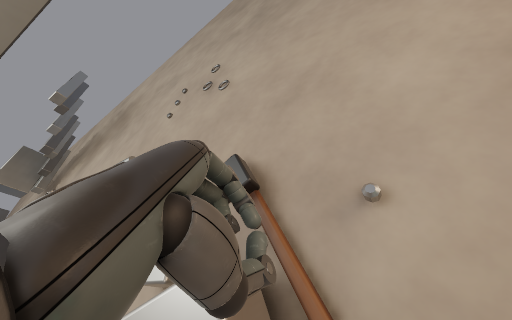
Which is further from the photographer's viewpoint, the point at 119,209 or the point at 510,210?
the point at 510,210

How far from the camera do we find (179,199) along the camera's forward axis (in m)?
0.09

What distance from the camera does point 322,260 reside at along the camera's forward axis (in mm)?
330

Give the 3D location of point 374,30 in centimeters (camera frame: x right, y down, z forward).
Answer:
(34.3, -37.5, 57.7)

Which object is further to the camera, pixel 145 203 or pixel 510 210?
pixel 510 210

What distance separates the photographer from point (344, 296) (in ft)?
0.95

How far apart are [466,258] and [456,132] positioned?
0.20m

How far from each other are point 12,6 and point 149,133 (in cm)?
179.3

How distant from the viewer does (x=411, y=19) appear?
1.711 feet

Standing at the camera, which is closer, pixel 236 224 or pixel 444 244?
pixel 236 224

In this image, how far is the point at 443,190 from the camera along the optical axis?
295mm

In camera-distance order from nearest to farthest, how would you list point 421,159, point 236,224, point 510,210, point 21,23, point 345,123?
point 236,224
point 510,210
point 421,159
point 345,123
point 21,23

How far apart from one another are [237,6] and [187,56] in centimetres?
61.1

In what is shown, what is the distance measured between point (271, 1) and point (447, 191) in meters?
1.45

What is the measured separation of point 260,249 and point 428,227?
0.897ft

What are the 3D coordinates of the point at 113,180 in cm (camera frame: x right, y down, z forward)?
(-5.1, 0.7, 7.1)

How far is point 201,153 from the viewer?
0.13 metres

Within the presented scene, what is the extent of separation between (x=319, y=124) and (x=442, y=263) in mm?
335

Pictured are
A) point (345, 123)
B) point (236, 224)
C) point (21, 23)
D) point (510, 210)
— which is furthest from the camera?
point (21, 23)

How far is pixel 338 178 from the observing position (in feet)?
1.29

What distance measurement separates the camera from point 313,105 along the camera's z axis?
0.54m

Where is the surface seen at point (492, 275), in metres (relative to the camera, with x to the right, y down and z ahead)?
(0.272, 0.133, 0.230)

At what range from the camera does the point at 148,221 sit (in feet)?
0.23
